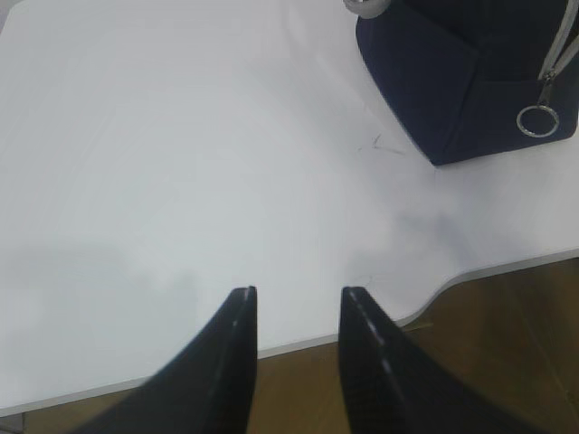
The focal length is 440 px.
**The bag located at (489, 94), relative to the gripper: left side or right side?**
right

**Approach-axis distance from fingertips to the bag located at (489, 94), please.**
0.293 m

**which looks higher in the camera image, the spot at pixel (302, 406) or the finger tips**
the finger tips

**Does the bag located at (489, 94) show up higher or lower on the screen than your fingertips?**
higher

